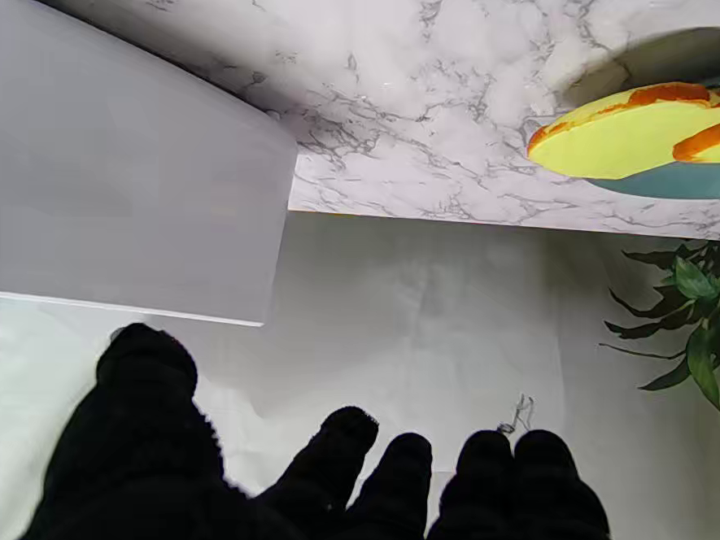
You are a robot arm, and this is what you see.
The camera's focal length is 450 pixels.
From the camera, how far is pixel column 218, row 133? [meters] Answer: Roughly 0.299 m
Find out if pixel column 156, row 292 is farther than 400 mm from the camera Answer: No
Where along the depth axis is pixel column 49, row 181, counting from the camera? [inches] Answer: Roughly 9.2 in
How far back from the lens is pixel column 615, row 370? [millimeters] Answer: Roughly 676 mm
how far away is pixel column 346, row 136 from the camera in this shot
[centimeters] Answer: Roughly 38.2 cm
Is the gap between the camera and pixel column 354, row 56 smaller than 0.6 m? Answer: Yes
